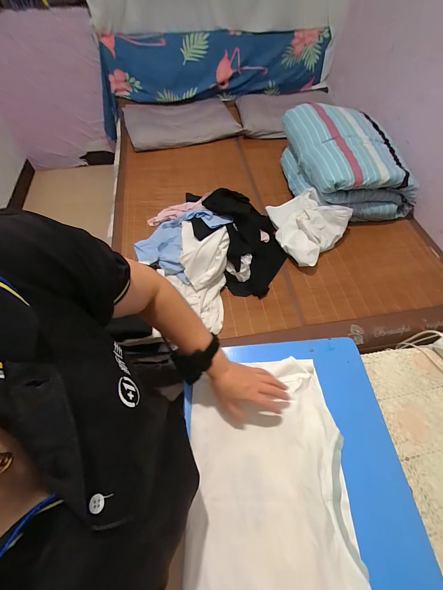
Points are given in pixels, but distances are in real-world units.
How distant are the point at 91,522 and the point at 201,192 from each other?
1.46 metres

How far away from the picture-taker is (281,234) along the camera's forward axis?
119.2cm

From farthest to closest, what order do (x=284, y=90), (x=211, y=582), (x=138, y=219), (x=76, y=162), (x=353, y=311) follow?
(x=76, y=162), (x=284, y=90), (x=138, y=219), (x=353, y=311), (x=211, y=582)

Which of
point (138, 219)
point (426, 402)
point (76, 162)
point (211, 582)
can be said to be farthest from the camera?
point (76, 162)

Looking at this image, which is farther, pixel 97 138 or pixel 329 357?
pixel 97 138

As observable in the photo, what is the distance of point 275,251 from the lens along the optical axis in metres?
1.19

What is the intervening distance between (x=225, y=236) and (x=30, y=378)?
3.046ft

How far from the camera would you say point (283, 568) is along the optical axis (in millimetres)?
393

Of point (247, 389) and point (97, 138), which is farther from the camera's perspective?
point (97, 138)

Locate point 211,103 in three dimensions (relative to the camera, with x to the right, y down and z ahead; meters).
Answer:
(-0.068, -1.316, 1.753)

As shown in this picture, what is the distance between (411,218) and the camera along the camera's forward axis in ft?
4.30

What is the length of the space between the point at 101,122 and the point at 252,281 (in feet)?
6.13

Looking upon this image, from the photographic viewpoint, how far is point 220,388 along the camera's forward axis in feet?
1.45

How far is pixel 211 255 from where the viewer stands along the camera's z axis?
1010 mm

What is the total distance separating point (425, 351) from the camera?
23.89 inches

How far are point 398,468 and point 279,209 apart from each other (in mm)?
1088

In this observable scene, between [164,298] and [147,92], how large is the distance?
2.03 metres

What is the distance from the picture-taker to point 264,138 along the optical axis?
67.76 inches

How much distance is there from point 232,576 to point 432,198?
5.188 feet

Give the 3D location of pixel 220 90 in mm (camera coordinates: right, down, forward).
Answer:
(-7, -1455, 1809)

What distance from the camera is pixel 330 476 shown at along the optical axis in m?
0.46

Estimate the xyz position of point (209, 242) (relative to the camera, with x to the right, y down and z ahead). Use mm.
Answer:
(-46, -211, 1015)
